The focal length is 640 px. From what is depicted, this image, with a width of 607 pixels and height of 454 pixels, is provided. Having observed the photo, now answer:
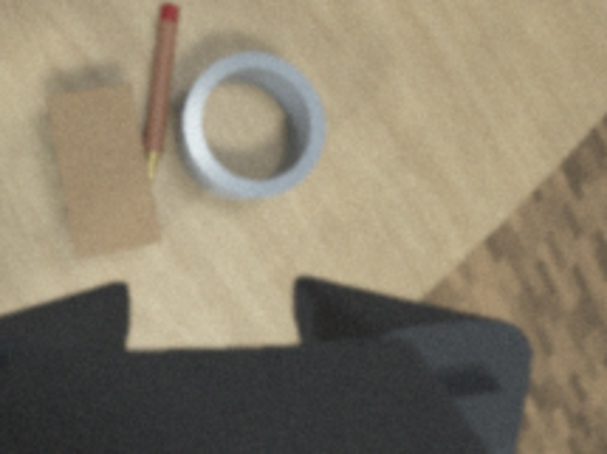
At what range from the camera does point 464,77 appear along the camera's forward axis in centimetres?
52.7

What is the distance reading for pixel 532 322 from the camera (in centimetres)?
169.6

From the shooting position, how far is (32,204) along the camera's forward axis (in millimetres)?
405

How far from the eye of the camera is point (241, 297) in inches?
18.03

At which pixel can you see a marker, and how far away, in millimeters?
[159,86], 421 millimeters

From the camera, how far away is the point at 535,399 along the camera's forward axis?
1.71 meters

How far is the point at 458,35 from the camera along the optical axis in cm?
52.6

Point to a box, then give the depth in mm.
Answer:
[103, 170], 380 mm

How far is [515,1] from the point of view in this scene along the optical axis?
551mm
